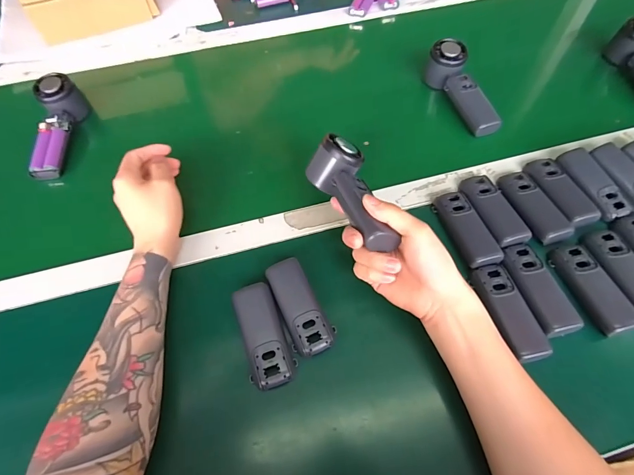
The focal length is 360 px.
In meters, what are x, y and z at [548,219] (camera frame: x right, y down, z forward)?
(0.277, -0.022, 0.429)

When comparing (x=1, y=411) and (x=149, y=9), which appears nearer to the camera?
(x=1, y=411)

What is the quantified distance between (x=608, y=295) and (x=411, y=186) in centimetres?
24.6

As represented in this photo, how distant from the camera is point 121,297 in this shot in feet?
1.147

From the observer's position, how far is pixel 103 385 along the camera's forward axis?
30.2 cm

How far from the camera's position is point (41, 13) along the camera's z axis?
59.9 centimetres

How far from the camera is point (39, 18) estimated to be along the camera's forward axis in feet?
1.977

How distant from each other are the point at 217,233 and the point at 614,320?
0.443 m

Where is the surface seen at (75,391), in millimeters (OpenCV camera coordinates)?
(-201, 128, 298)

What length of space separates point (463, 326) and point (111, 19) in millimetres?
765

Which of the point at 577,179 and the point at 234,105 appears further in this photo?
the point at 234,105

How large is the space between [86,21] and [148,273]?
55.0 cm

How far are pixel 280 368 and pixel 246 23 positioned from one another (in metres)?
0.652

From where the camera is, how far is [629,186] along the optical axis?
44.8 centimetres

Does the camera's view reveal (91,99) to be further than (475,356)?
Yes

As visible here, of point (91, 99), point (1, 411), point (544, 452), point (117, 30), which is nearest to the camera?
point (544, 452)

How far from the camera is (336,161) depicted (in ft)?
1.342

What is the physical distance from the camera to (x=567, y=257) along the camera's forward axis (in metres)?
0.406

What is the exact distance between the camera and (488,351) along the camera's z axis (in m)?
0.314

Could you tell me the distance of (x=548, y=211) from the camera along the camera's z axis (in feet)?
1.427

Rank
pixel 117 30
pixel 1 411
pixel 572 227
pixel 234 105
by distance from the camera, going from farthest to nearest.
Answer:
pixel 234 105
pixel 117 30
pixel 1 411
pixel 572 227

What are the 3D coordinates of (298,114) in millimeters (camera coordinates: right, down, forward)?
(-50, -340, 985)

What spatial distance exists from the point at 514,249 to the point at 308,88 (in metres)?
0.718
